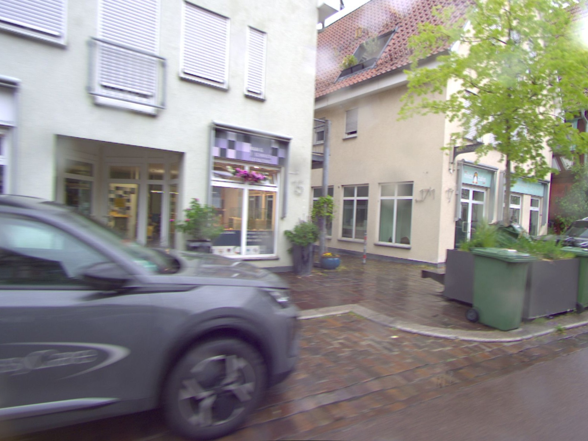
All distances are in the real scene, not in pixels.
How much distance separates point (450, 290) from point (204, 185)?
504 centimetres

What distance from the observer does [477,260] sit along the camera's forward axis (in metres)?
5.15

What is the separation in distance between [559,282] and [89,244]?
6535mm

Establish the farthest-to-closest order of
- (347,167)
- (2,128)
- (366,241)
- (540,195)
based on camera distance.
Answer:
(540,195), (347,167), (366,241), (2,128)

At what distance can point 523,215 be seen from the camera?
45.7 ft

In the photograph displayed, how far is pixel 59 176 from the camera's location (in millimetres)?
7371

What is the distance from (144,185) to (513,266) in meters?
7.26

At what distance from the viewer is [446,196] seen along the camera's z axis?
10612 millimetres

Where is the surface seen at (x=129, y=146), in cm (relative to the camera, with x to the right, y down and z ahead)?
(-304, -131, 680)

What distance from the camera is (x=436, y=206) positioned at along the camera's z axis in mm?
10528

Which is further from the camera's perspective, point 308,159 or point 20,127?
point 308,159

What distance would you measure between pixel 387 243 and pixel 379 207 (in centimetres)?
131

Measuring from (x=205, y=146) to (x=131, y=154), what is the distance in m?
2.08

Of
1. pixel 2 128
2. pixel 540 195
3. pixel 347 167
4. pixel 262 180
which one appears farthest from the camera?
pixel 540 195

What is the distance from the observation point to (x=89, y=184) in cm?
817

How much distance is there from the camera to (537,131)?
5852 millimetres

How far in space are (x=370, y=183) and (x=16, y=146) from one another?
977cm

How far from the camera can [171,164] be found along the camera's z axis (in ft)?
23.5

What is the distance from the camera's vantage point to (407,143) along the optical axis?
11372mm

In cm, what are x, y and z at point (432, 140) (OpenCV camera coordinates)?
(414, -228, 1068)

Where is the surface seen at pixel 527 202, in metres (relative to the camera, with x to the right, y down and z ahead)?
(9.26, -0.69, 14.03)

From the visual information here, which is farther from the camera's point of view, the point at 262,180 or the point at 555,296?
the point at 262,180

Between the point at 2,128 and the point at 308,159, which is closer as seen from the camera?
the point at 2,128
